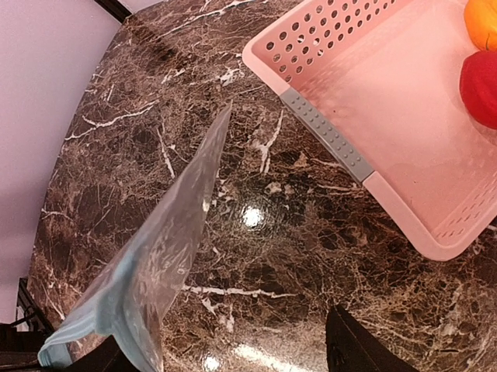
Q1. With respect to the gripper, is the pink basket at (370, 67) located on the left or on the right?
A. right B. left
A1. A

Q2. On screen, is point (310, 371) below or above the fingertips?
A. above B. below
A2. B

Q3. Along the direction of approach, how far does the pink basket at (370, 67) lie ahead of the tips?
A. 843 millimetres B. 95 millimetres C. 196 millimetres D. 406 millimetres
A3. C

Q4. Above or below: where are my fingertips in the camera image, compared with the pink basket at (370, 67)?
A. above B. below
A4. B

